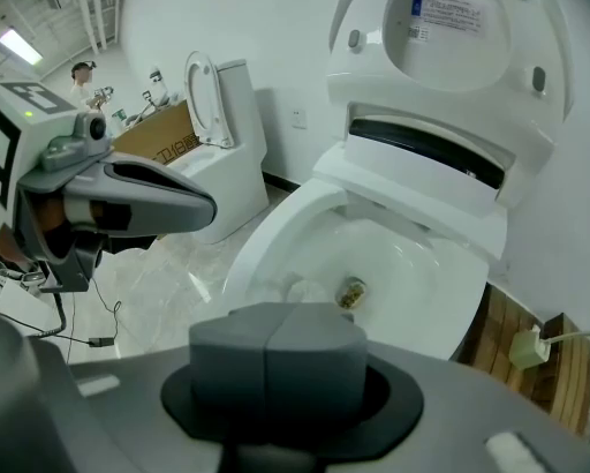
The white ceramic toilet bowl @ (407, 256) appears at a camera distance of 0.351 m.
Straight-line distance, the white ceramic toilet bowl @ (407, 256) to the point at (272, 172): 0.894 m.
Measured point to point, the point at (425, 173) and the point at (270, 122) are 0.752 m apart.
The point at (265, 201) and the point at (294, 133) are 0.392 m apart.
